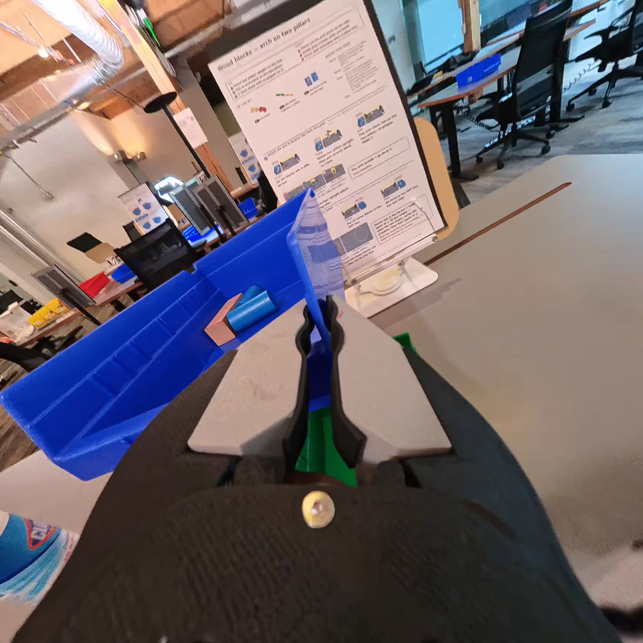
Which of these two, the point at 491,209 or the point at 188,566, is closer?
the point at 188,566

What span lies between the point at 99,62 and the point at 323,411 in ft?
18.281

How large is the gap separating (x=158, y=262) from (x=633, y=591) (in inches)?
96.41

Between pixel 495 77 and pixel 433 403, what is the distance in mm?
3245

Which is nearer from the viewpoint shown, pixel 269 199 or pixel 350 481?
pixel 350 481

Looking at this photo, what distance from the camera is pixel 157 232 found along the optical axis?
1.954 meters

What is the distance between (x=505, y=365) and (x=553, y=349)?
0.073 metres

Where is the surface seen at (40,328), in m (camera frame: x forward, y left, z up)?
(2.380, 2.480, -0.058)

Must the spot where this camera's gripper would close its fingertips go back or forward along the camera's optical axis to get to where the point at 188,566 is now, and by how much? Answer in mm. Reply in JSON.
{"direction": "back", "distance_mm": 110}

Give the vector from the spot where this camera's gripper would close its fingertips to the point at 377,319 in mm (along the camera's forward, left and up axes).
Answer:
(494, -135, -10)

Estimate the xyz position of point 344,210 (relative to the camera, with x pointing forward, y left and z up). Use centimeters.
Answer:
(54.0, -4.5, 22.3)

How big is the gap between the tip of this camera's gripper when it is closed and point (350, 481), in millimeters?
359

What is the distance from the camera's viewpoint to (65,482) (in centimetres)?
68.3

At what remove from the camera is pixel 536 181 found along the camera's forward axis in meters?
0.796

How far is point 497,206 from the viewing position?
78.9 cm

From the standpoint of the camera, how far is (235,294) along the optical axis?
39.5 cm

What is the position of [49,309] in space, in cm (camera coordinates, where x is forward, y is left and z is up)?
(242.9, 245.0, 10.7)

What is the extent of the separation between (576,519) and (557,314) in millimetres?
314

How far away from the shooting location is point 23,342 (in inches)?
88.38

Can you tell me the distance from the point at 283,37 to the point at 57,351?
2927 mm

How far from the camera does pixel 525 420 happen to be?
0.369 metres

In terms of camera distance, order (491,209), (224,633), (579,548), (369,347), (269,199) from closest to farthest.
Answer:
(224,633)
(369,347)
(579,548)
(491,209)
(269,199)

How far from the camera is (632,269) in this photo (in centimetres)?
46.7

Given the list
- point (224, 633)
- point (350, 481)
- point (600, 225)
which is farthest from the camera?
point (600, 225)

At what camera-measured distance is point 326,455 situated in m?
0.449

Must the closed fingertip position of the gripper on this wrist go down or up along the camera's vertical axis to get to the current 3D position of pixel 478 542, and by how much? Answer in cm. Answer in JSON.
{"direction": "down", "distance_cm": 5.2}

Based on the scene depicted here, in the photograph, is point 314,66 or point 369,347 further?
point 314,66
